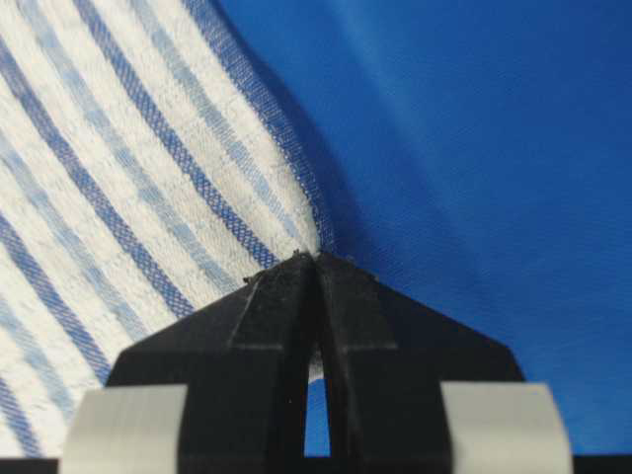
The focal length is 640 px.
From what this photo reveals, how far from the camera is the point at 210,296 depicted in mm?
180

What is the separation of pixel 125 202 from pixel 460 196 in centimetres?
9.3

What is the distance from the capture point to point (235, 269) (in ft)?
0.587

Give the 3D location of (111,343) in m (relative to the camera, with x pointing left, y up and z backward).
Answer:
(0.057, -0.028, -0.183)

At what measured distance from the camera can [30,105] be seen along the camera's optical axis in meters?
0.178

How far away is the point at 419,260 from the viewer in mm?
175

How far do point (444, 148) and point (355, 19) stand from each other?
0.043 meters

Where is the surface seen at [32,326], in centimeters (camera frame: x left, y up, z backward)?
(8.0, -2.3, -18.2)

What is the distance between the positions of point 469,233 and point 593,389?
5.4cm

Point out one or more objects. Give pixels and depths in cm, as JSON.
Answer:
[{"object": "towel", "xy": [110, 168], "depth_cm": 17.9}]

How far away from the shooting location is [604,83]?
6.93 inches

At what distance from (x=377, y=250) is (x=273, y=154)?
3.9cm

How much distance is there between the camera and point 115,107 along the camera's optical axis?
0.177 meters

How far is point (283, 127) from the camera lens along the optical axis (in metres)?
0.177

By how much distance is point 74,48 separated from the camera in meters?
0.177
